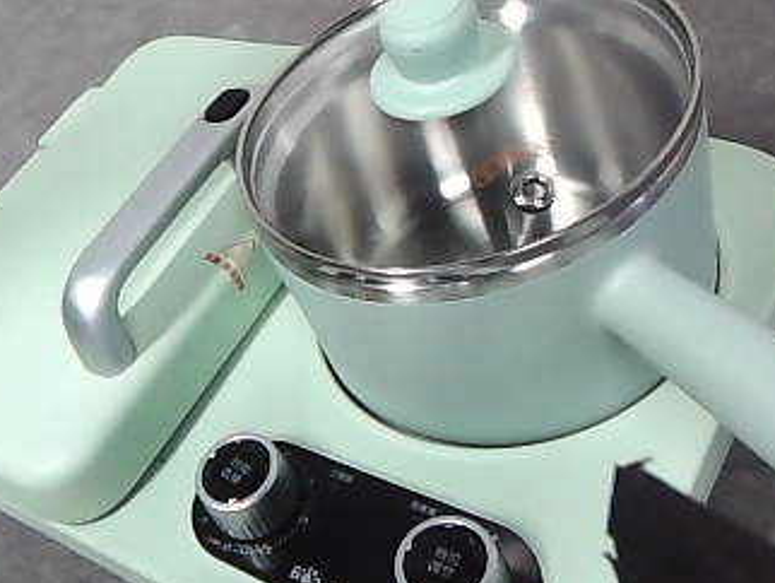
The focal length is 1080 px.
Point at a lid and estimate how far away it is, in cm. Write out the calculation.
Pixel: (487, 121)
Endpoints: (248, 204), (696, 55)
Size in the image = sqrt((696 - 248)**2 + (204 - 55)**2) = 472 px
Actual size ~ 15.5 cm
Distance = focal length * actual size / size in the image = 1080 * 15.5 / 472 = 35.5 cm
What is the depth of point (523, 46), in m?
0.379
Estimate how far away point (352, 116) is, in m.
0.414
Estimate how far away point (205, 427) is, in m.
0.430
